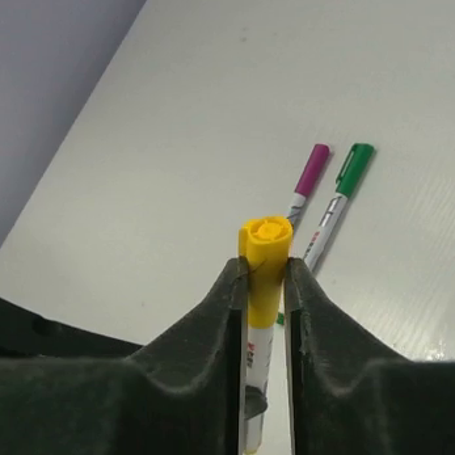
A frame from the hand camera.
- Someone named the side of the green pen at 359,155 that the yellow cap at 264,237 is on and got it wrong. Which side did they name, left or right?
[1] right [2] left
- 1
- Once the photo is flipped top to bottom, which side of the frame holds the purple-capped pen at 316,163, left or right?
[1] left [2] right
- 2
- To make space for a caption beside the yellow cap at 264,237, away from the green pen at 359,155, should the image be padded on the left or right edge?
[1] left [2] right
- 1
- Would shoving the purple-capped pen at 316,163 leftward bring it closer to the middle of the picture?
[1] yes [2] no
- 1
